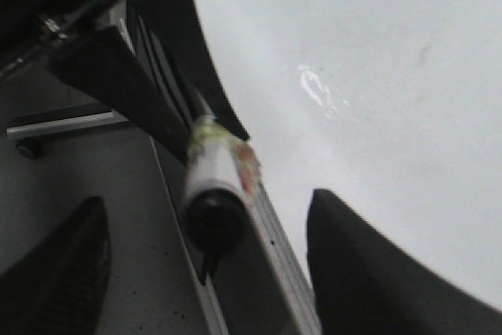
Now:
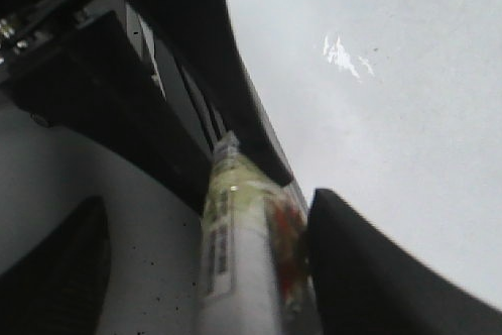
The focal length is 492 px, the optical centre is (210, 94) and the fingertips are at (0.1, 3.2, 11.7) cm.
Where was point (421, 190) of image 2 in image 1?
[359, 180]
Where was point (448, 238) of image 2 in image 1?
[380, 218]
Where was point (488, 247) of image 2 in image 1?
[411, 223]
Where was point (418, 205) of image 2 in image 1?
[357, 192]
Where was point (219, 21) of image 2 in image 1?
[192, 23]
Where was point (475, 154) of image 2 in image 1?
[398, 151]
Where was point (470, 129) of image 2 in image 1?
[393, 130]
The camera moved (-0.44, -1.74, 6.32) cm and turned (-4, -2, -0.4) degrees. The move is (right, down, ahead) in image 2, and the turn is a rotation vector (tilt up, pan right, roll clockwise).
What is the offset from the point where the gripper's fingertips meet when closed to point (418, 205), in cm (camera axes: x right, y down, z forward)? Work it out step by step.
Match in image 1: (357, 192)
Lens distortion: small
With the camera's turn undone = (357, 192) rotated by (4, 2, 0.4) degrees = (374, 159)
Disparity in y = 159 - 205 = -46 px
Pixels from centre = 159 - 94 = 65 px
Depth = (focal length * move down - pixels from centre * move ahead) / disparity = (492 * (-1.74) - 65 * 6.32) / (-46) = (-856.08 - 410.8) / (-46) = -1266.88 / (-46) = 27.5 cm
Right of the camera = (x - centre x) * depth / focal length = (418 - 210) * 27.5 / 492 = 11.6 cm
Down from the camera = (y - centre y) * depth / focal length = (205 - 94) * 27.5 / 492 = 6.2 cm
Offset = (right, down, depth) - fingertips = (11.6, 6.2, 27.5) - (0.1, 3.2, 11.7) = (11.5, 3.0, 15.8) cm
Between the fingers? no
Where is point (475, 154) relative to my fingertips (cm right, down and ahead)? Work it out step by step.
Match in image 1: (398, 151)
Lens distortion: small
With the camera's turn undone = (398, 151) rotated by (4, 2, 0.4) degrees = (417, 118)
Disparity in x = 417 - 475 = -58 px
Pixels from centre = 417 - 210 = 207 px
Depth = (focal length * move right - pixels from centre * move ahead) / disparity = (492 * (-0.44) - 207 * 6.32) / (-58) = (-216.48 - 1308.24) / (-58) = -1524.72 / (-58) = 26.3 cm
Right of the camera ~ 13.9 cm
Down from the camera ~ 3.2 cm
Offset = (right, down, depth) - fingertips = (13.9, 3.2, 26.3) - (0.1, 3.2, 11.7) = (13.8, 0.0, 14.6) cm
Between the fingers? no
